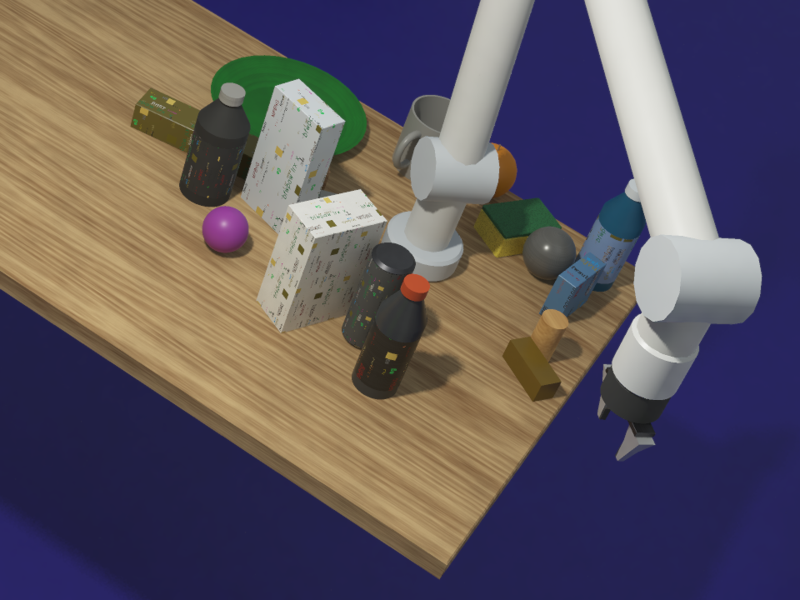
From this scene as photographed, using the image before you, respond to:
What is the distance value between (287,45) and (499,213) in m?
1.696

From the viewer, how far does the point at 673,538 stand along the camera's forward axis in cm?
283.1

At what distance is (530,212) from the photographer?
205.0 cm

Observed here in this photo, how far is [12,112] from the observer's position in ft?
6.348

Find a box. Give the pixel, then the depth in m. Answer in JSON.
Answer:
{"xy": [319, 259], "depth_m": 1.733}

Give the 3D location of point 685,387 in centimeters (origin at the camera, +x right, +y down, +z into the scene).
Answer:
(58.9, 18.2, 315.1)

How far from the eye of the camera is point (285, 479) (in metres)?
2.647

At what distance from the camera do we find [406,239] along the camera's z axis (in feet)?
6.358

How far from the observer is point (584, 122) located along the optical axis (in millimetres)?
3760

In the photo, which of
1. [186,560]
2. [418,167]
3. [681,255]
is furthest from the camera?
[186,560]

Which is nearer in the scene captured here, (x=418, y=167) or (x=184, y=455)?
(x=418, y=167)

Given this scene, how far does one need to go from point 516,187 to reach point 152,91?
1.596m

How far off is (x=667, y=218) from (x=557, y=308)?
56.7cm

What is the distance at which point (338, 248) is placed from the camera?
1740mm

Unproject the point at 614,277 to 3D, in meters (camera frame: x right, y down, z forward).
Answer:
(0.286, -0.029, 2.033)

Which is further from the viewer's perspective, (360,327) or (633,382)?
(360,327)

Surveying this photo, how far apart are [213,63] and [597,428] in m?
1.208

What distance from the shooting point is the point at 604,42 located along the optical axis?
1.496 metres
